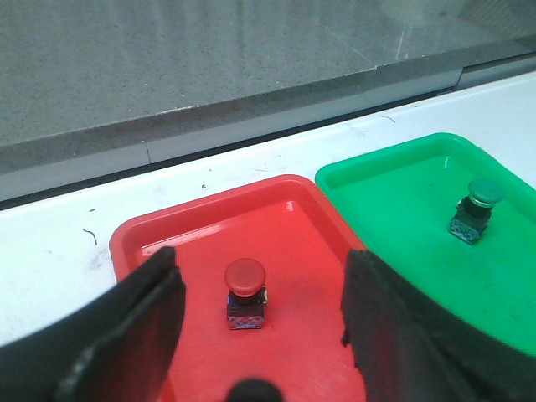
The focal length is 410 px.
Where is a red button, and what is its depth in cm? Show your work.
Pixel: (244, 274)
Endpoints: (227, 286), (263, 268)
Apparent size = √((263 − 227)² + (286 − 268)²) = 40 px
Actual size ≈ 3.6 cm
Depth = focal length × actual size ÷ apparent size = 410 × 3.6 ÷ 40 = 36.9 cm
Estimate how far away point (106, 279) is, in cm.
46.3
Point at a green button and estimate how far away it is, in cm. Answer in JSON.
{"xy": [484, 192], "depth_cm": 48.2}
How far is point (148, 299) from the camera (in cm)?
8.8
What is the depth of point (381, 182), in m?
0.589
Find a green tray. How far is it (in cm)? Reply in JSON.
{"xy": [397, 194], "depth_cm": 57.2}
